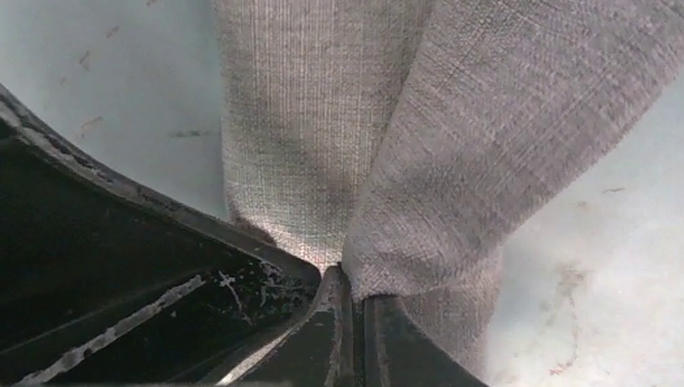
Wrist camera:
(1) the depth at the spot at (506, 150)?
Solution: Approx. 11.8cm.
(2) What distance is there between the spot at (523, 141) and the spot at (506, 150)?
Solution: Approx. 0.4cm.
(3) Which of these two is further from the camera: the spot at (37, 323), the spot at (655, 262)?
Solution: The spot at (655, 262).
